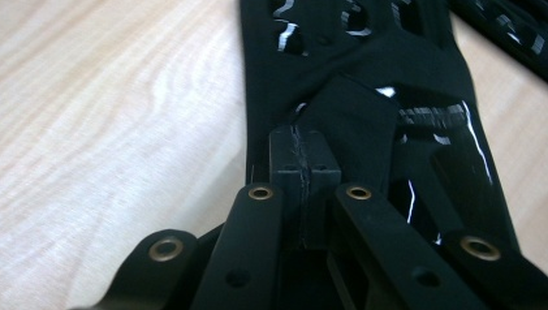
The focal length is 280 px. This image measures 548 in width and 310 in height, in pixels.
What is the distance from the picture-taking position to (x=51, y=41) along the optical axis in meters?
0.122

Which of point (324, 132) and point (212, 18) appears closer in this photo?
point (324, 132)

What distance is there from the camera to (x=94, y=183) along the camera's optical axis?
107 mm

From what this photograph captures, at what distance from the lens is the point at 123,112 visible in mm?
116

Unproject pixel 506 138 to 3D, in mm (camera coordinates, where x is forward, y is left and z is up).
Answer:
(128, -107, 7)

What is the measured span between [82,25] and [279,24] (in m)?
0.088

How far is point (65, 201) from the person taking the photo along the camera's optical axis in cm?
10.4

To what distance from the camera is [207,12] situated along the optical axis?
0.437 feet

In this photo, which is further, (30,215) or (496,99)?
(496,99)

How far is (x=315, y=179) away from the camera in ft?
0.268

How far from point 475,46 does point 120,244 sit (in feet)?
0.608

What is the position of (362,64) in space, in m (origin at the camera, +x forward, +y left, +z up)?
(0.121, -0.038, 0.039)

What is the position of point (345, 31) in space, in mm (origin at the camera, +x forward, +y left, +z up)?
(126, -32, 55)

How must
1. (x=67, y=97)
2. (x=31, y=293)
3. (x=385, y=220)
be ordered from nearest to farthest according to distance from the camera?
(x=385, y=220)
(x=31, y=293)
(x=67, y=97)

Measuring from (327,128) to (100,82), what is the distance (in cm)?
9.6

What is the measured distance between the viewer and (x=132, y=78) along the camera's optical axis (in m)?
0.120

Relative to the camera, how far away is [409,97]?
0.377 feet

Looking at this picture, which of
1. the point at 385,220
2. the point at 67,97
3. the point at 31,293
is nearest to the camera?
the point at 385,220

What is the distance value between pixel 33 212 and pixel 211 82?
0.083 metres

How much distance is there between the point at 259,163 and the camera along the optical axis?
10.3cm

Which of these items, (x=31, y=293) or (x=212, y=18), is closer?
(x=31, y=293)

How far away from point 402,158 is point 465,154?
0.024m

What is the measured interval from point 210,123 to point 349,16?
8.0 cm
